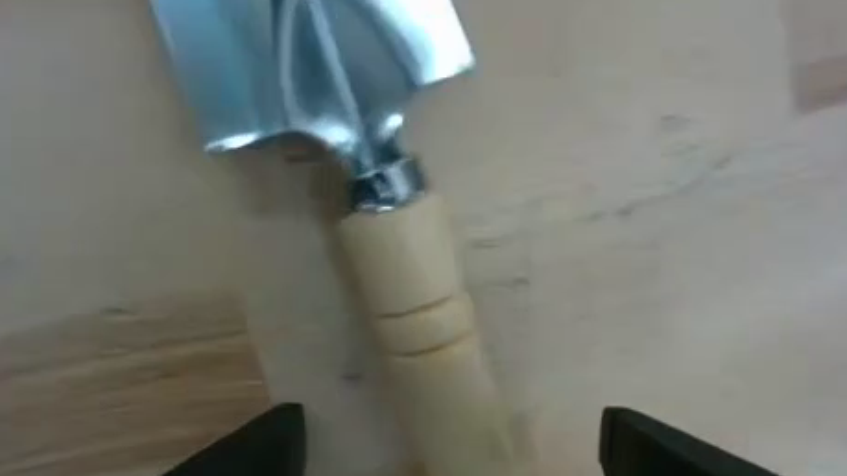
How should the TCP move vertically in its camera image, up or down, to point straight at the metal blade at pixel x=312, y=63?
Up.

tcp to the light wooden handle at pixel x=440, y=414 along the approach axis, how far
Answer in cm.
0.5 centimetres.

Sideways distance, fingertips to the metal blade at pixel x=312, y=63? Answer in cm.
2.5 centimetres to the left.

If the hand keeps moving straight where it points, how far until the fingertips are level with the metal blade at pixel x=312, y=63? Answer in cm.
1.4 centimetres.

